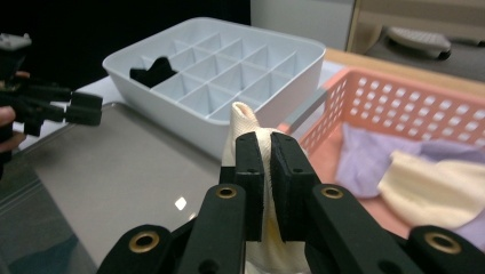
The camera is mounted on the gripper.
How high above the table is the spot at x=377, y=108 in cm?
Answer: It's 4.8 cm up.
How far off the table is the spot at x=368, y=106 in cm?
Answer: Its height is 4.7 cm.
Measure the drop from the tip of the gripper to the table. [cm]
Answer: The tips are 16.7 cm up.
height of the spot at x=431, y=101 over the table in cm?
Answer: It's 7.9 cm up.
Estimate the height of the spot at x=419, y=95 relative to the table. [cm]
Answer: Its height is 8.2 cm.
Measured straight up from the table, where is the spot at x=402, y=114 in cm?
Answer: It's 5.2 cm up.
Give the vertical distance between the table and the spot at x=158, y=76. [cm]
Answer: It's 6.5 cm up.
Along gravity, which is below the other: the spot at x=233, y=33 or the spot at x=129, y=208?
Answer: It's the spot at x=129, y=208.
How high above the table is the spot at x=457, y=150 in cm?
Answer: Its height is 3.9 cm.
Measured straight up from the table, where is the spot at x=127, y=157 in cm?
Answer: It's 0.0 cm up.
